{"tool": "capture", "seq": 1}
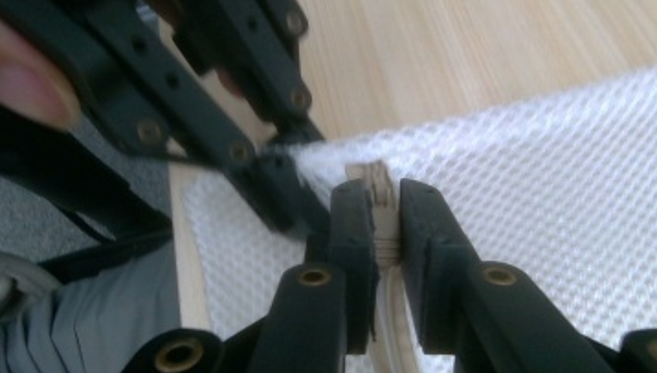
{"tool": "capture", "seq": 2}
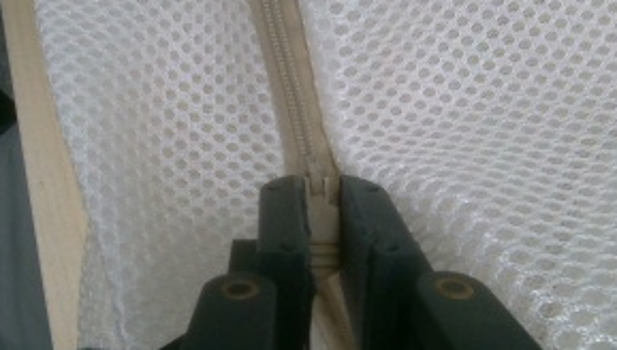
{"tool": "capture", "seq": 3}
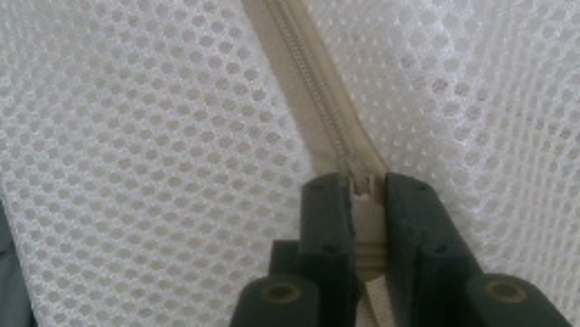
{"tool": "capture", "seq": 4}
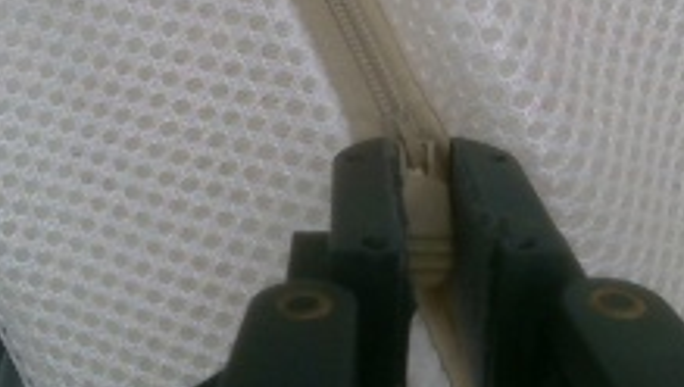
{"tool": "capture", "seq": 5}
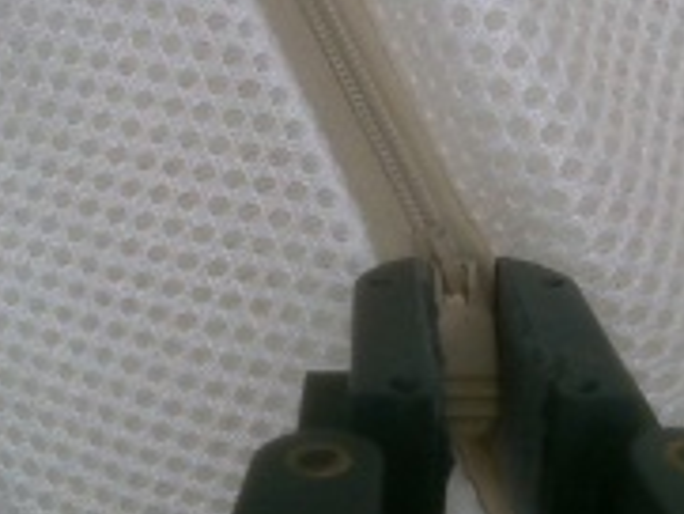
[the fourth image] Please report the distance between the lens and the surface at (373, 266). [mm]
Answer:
74 millimeters
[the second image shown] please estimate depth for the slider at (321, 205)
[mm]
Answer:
95 millimeters
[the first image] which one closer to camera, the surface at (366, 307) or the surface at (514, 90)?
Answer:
the surface at (366, 307)
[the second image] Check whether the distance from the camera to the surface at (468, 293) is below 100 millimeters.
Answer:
yes
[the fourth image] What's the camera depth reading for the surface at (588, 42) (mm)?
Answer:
106 millimeters
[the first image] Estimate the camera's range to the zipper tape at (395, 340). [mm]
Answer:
120 millimeters
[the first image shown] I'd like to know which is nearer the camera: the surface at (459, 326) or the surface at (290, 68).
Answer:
the surface at (459, 326)
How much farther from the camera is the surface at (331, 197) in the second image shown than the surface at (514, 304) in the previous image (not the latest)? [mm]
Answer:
22 millimeters
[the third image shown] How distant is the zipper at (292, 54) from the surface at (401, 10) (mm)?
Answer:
31 millimeters
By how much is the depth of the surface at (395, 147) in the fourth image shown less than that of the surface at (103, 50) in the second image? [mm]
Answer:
29 millimeters
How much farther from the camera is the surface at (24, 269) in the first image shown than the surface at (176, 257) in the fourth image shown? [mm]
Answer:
214 millimeters
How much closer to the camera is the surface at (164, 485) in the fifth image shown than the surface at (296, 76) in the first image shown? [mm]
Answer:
32 millimeters
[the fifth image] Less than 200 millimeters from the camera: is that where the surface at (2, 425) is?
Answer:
yes
